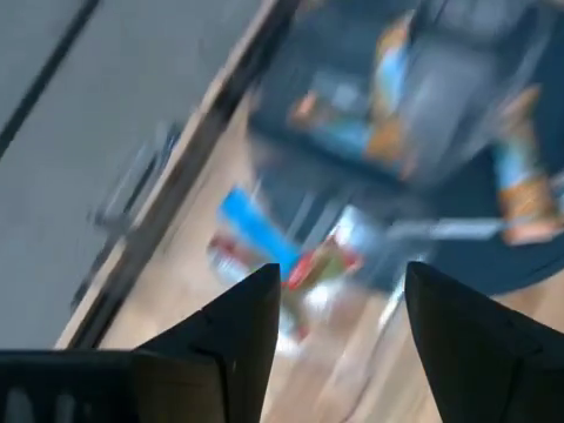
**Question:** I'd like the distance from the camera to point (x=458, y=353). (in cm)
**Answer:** Its depth is about 7.2cm.

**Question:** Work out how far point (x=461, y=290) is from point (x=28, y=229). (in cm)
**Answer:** approx 175.3cm

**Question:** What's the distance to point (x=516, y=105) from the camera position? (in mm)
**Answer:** The camera is 336mm from point (x=516, y=105).

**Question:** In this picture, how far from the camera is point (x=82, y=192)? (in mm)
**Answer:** 1489mm or so.

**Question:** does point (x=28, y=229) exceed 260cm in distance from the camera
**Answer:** nope

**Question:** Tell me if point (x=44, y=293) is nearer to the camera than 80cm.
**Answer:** nope

